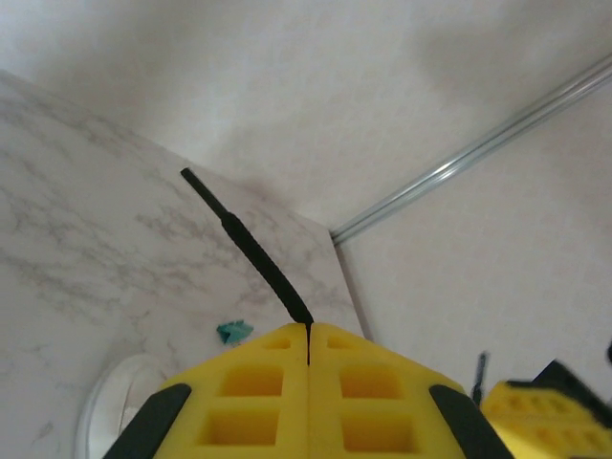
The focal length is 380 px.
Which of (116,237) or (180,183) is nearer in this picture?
(116,237)

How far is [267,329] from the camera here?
0.613 m

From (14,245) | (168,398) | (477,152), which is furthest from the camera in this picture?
(477,152)

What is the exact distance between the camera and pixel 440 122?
76.3cm

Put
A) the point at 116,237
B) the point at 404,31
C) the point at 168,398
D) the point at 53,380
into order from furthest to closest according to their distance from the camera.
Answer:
the point at 404,31, the point at 116,237, the point at 53,380, the point at 168,398

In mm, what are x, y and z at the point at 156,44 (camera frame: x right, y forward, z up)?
(-197, 492, 243)

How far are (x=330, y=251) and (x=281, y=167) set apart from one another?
11.45 inches

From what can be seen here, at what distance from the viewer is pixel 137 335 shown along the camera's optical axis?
1.410 feet

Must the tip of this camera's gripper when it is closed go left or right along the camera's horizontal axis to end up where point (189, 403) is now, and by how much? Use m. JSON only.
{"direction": "left", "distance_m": 0.019}

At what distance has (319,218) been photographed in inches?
37.92

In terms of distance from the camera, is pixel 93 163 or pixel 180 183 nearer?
pixel 93 163

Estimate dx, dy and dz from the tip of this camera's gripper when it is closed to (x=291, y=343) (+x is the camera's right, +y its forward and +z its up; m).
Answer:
(-0.004, -0.015, 0.005)

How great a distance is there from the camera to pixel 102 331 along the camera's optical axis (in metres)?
0.402

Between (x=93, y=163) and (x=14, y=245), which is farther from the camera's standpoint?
(x=93, y=163)

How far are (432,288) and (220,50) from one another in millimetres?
653

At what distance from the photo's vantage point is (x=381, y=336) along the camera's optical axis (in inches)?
35.41

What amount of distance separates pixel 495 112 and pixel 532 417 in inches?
29.57

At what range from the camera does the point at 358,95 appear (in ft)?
2.127

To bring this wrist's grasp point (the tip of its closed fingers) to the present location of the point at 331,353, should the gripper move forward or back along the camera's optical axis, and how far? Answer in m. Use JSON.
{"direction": "back", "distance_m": 0.020}

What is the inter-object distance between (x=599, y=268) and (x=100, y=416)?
0.796 meters

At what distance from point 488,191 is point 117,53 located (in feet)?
2.478

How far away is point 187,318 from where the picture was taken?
499mm

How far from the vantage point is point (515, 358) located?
712mm

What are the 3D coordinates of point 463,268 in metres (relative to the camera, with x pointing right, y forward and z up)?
(0.349, 0.821, -0.089)

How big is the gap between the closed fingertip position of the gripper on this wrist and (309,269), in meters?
0.731

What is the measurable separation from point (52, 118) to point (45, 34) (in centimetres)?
10.0

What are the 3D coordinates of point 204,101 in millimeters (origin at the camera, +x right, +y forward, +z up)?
(-158, 585, 198)
